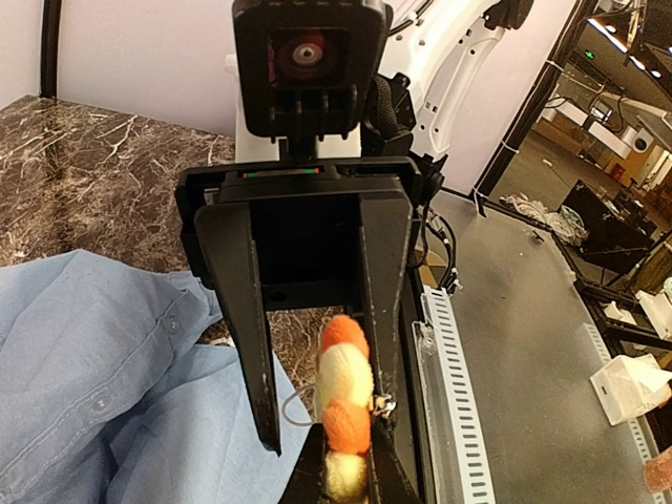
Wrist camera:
Depth comparison of the surface at (174, 303) and the surface at (359, 174): the farther is the surface at (174, 303).
The range from the camera to the surface at (527, 272) is 617mm.
The depth of the surface at (337, 466) is 68mm.
In the real scene, the surface at (174, 303) and the surface at (527, 248) are separated by 705mm, point to point.
From where the picture was taken, the surface at (473, 58) is about 352mm away.
Of the surface at (90, 400) and the surface at (527, 248), the more distant from the viewpoint is the surface at (527, 248).
The straight-line distance between the surface at (90, 400) and the surface at (473, 58) is 465mm.
